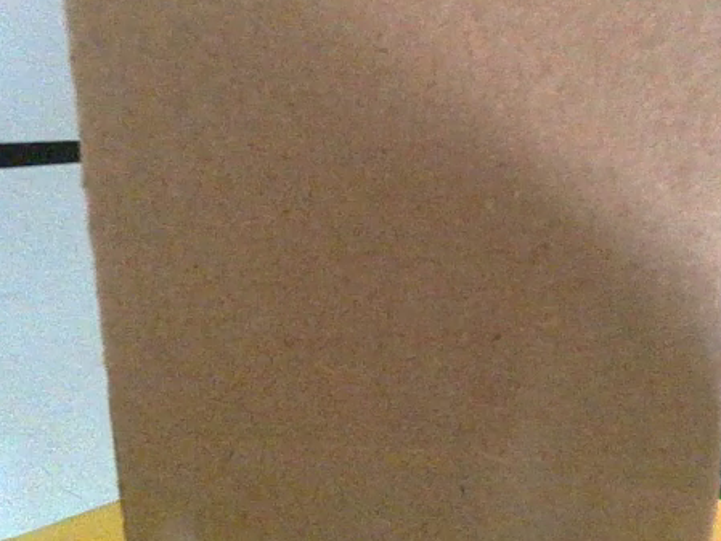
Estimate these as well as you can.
In this picture, how far from the camera is the surface at column 7, row 273? 106 millimetres, roughly.
In this picture, how far from the camera is the surface at column 47, row 500? 118 millimetres, roughly.
In this picture, how far from the camera is the surface at column 7, row 124? 104 millimetres, roughly.
In this picture, how far from the camera is the surface at column 683, row 525? 52 millimetres, roughly.
